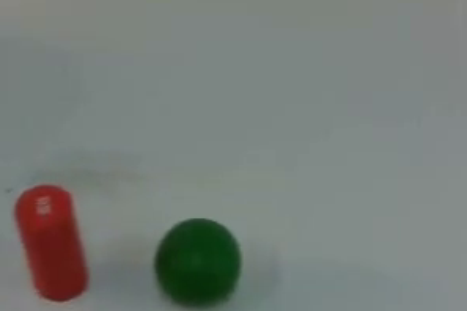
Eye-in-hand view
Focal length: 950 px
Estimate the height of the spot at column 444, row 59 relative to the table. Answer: It's 0.0cm up.
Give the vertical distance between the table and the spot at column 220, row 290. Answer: Its height is 1.7cm.
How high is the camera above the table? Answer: The camera is at 38.4cm.
